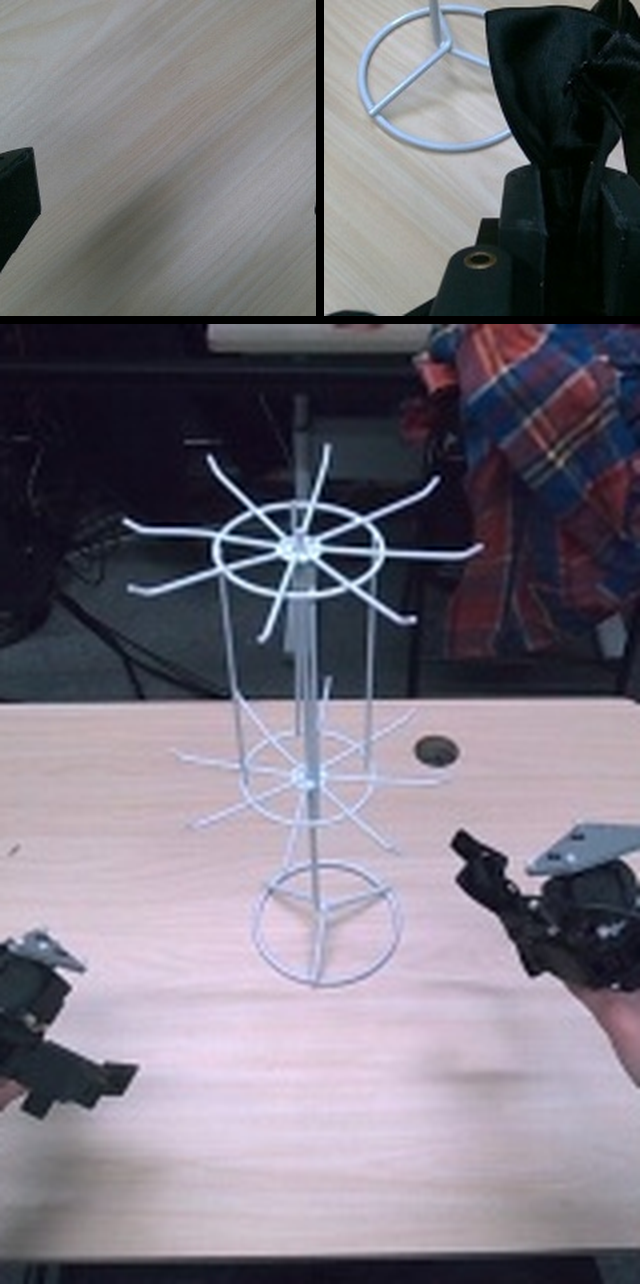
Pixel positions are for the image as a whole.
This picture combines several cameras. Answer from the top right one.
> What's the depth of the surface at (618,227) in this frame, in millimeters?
Looks like 72 mm.
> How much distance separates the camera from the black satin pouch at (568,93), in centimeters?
About 8.7 cm from the camera.
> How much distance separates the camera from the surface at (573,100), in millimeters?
87 mm or so.
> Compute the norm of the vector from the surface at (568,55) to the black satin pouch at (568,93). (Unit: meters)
roughly 0.008 m
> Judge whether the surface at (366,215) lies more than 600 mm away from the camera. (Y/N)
N
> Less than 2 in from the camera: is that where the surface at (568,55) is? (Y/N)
N
